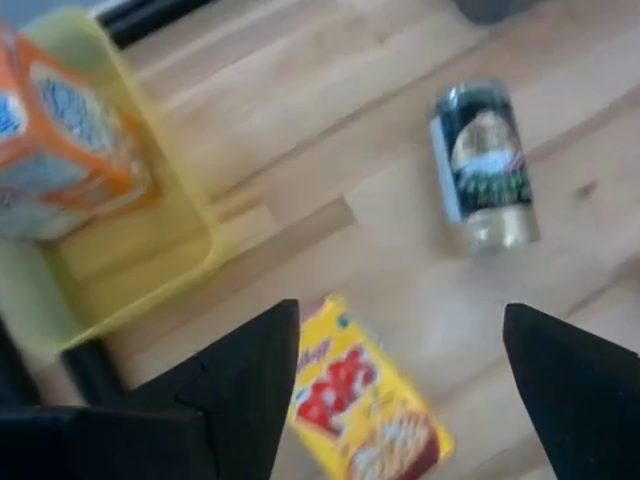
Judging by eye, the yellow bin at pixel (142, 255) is 31.3 centimeters from the camera.
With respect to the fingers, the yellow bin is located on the left.
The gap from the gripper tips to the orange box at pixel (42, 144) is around 19.5 centimeters.
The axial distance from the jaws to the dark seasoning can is 16.9 centimeters.
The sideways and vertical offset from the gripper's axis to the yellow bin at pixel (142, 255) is 17.3 centimeters to the left and 5.9 centimeters down.
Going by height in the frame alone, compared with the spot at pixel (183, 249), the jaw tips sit lower.
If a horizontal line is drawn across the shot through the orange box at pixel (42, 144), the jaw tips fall below it.
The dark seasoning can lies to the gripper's right.
